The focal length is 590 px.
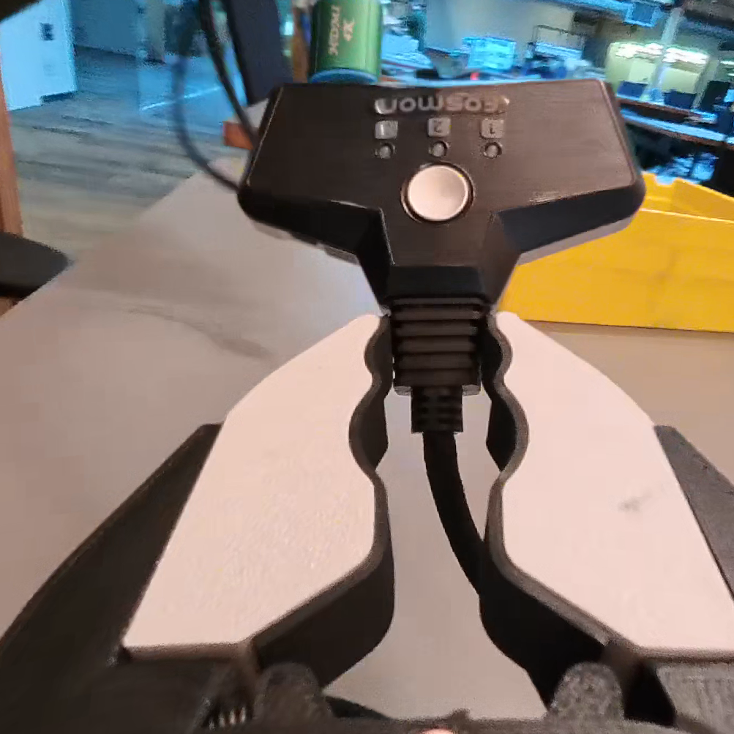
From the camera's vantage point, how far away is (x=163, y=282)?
434mm

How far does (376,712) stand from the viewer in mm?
178

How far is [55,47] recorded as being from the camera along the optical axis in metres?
4.814

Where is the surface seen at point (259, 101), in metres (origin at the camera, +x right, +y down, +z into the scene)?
(-0.220, -0.583, 1.316)

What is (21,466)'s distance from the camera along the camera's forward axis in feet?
0.835

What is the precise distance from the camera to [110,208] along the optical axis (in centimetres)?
287.5

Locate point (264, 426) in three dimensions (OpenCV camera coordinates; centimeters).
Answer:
(-1.5, 0.9, 9.6)

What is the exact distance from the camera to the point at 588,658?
0.064 m

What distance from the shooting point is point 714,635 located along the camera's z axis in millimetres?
61

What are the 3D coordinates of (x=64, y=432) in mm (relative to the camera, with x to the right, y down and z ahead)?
(-128, 28, 277)

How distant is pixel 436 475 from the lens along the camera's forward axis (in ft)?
0.427

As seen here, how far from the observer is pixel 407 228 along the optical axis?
13.9cm
